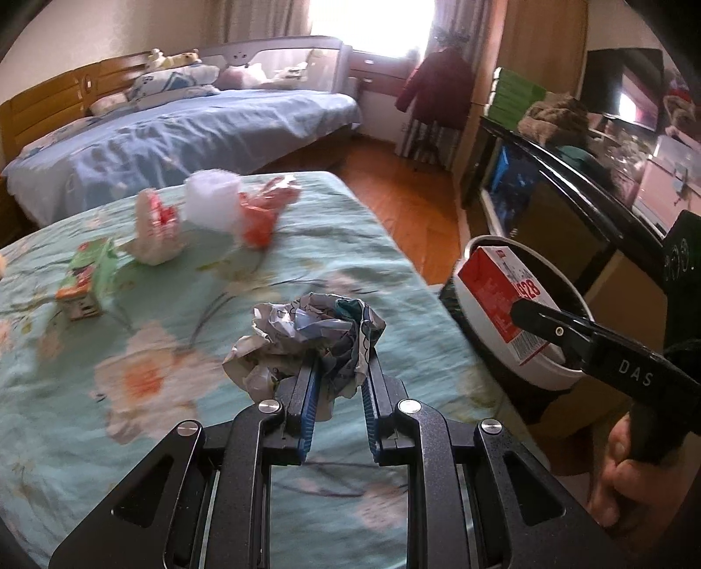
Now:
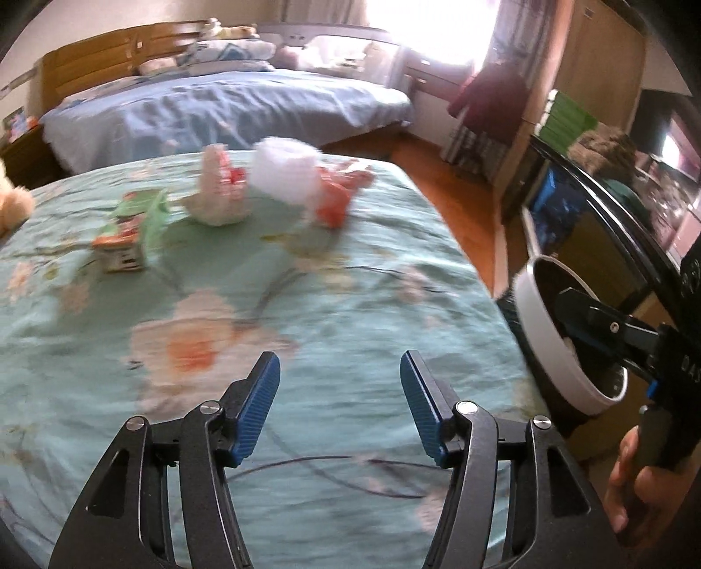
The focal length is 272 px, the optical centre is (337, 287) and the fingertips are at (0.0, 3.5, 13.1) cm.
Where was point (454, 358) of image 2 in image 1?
[385, 356]
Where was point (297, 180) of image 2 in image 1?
[223, 208]
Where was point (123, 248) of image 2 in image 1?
[80, 298]
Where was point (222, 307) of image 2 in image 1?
[165, 337]
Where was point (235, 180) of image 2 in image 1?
[166, 219]
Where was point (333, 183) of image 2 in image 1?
[252, 206]
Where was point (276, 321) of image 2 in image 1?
[210, 344]
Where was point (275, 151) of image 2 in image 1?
[201, 185]
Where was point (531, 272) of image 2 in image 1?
[468, 254]
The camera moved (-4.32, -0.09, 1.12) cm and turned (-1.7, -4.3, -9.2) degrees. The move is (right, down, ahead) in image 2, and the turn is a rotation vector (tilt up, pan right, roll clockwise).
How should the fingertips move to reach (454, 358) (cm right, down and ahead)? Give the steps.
In image 1: (385, 356)
Lens distortion: too large to triangulate
Depth ≈ 17.9 cm
Right of the camera ≈ 8.4 cm
Down from the camera ≈ 5.1 cm
From the fingertips = (right, down, depth) − fingertips = (8.4, 5.1, 17.9) − (0.0, 3.5, 13.1) = (8.4, 1.6, 4.8) cm
Would closing now pinch that exact spot? no
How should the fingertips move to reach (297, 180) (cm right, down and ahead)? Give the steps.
In image 1: (223, 208)
Lens distortion: too large to triangulate
Depth ≈ 24.3 cm
Right of the camera ≈ -3.8 cm
Down from the camera ≈ -10.3 cm
From the fingertips = (right, down, depth) − fingertips = (-3.8, -10.3, 24.3) − (0.0, 3.5, 13.1) = (-3.8, -13.8, 11.2) cm
Would closing now pinch that exact spot? no
